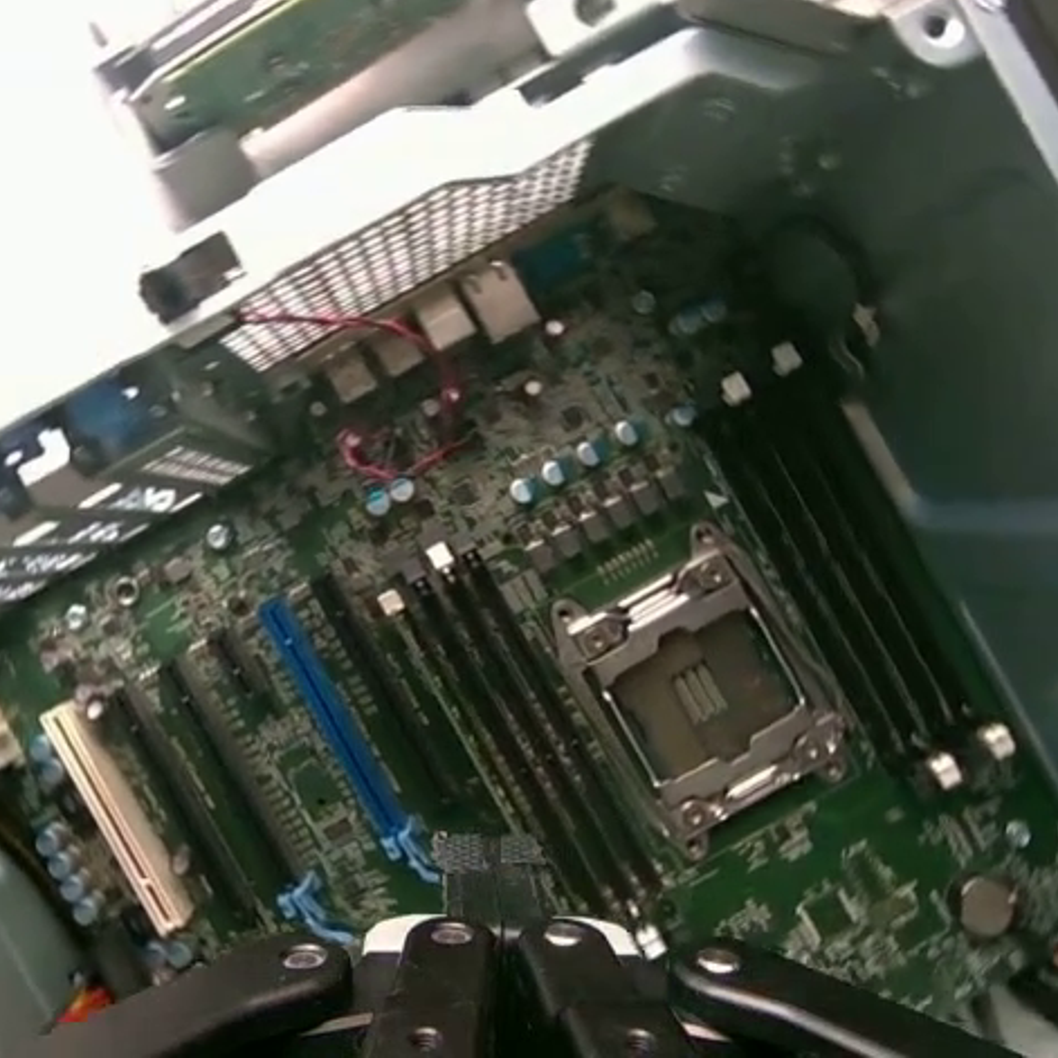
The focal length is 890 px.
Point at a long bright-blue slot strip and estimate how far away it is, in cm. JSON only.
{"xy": [308, 675], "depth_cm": 31.0}
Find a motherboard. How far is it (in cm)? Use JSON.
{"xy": [569, 580], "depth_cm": 31.7}
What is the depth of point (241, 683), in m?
0.31
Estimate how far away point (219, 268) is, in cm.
16.5
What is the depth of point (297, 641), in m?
0.31
